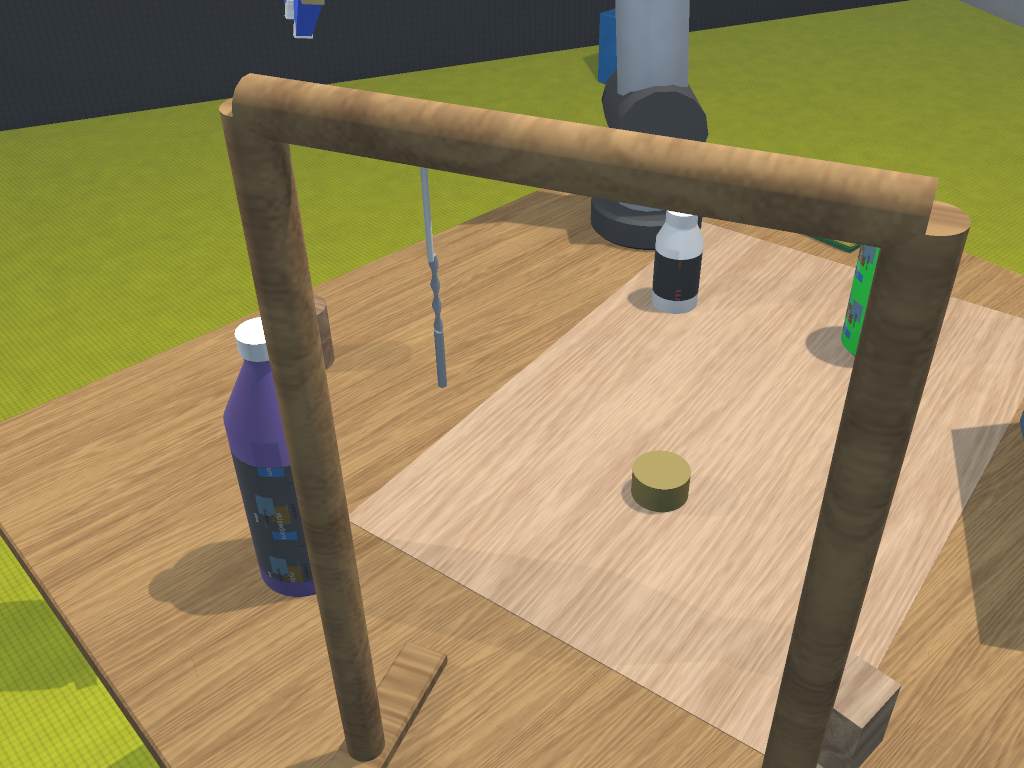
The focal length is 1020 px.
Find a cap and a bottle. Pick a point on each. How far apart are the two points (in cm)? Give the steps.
Cap: pixel (660, 481), depth: about 77.9 cm
Bottle: pixel (677, 264), depth: about 97.2 cm
Offset across the image: about 19.3 cm
Depth offset = 97.2 - 77.9 = 19.3 cm
Straight-line distance = sqrt(offset across the image^2 + depth offset^2) = sqrt(19.3^2 + 19.3^2) = 27.3 cm
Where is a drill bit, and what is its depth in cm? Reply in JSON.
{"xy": [438, 326], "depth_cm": 40.1}
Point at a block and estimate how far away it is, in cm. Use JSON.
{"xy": [858, 715], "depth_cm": 57.8}
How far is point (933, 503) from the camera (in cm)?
78.9
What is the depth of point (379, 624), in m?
0.706
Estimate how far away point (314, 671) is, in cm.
67.6
